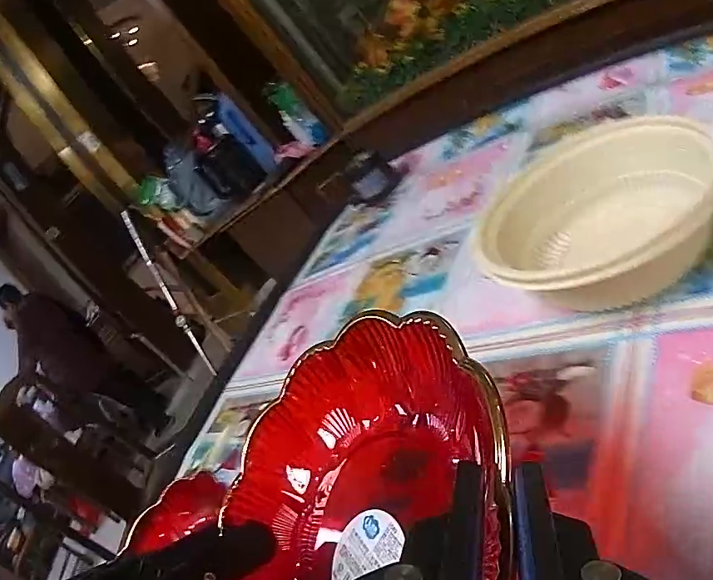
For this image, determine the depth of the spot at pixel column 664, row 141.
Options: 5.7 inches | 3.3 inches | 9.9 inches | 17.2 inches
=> 9.9 inches
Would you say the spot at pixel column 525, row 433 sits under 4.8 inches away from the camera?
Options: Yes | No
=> No
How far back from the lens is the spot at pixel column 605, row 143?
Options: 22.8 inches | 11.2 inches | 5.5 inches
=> 11.2 inches
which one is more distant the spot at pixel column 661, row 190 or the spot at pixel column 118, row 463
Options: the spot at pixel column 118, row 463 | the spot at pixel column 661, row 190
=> the spot at pixel column 118, row 463
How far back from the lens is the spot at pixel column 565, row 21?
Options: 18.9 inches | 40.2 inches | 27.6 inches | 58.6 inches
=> 40.2 inches
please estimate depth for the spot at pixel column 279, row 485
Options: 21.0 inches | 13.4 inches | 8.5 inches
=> 8.5 inches
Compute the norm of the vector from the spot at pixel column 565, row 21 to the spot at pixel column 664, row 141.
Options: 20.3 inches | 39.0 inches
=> 39.0 inches
